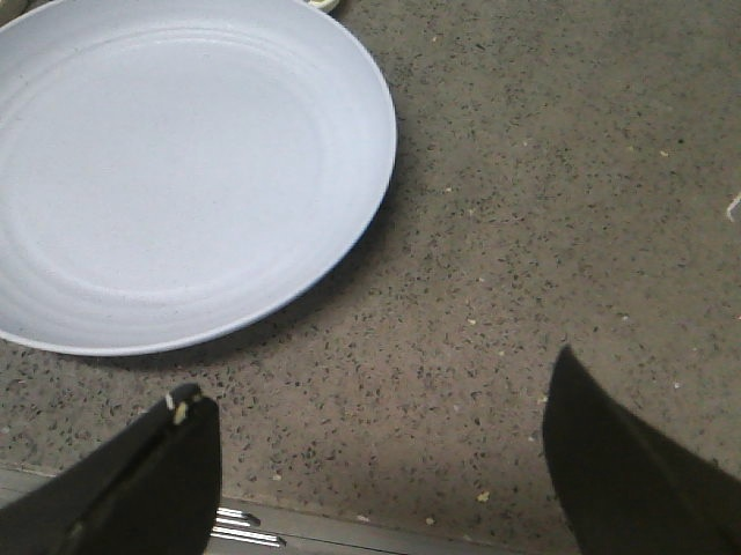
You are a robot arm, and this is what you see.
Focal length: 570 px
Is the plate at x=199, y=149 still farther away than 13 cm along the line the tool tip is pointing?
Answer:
Yes.
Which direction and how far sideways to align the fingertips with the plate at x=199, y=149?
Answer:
3.6 in left.
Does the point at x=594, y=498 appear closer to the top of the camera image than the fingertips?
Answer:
No.
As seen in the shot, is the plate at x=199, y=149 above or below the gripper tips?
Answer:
Above.
